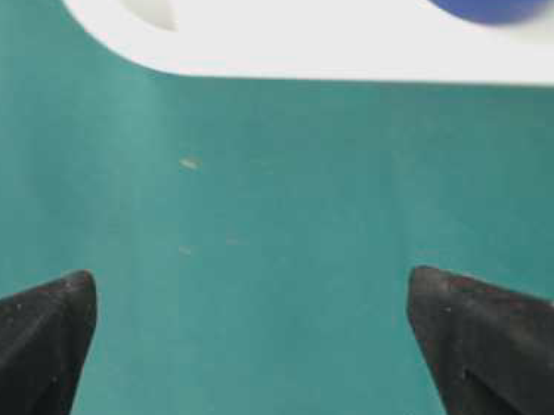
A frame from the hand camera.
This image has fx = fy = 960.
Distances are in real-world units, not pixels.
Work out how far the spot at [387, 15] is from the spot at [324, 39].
0.026 meters
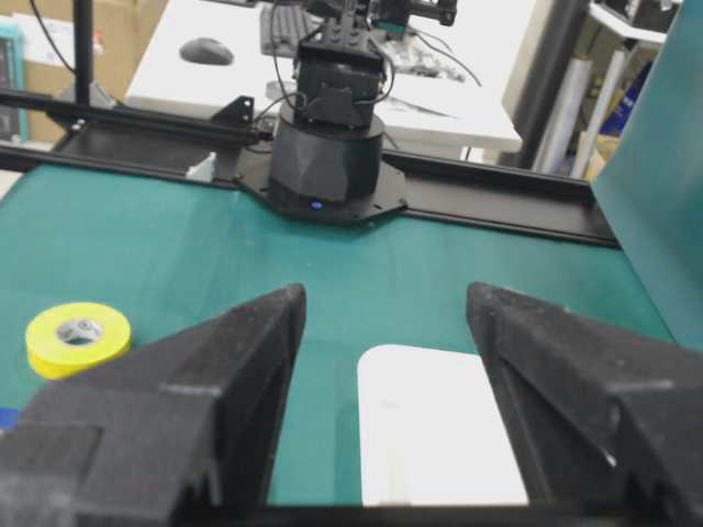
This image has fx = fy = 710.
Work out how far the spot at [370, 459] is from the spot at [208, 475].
0.367 meters
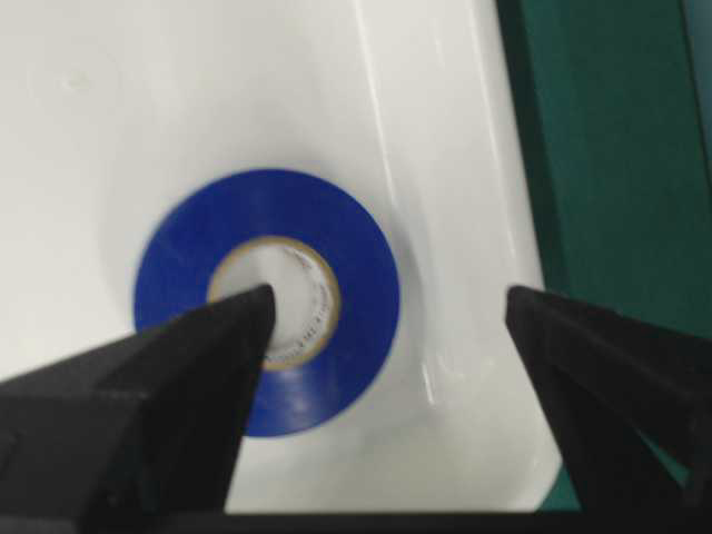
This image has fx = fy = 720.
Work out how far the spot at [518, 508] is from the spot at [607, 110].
0.137 meters
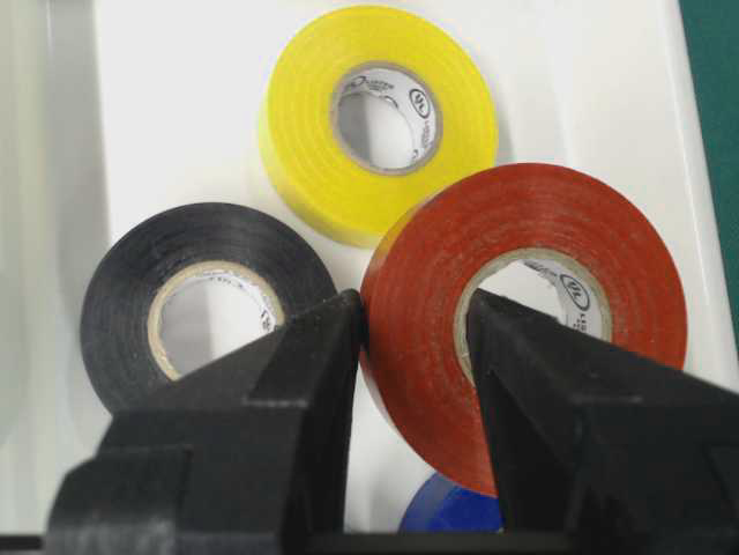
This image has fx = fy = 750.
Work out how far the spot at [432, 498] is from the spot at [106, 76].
0.161 meters
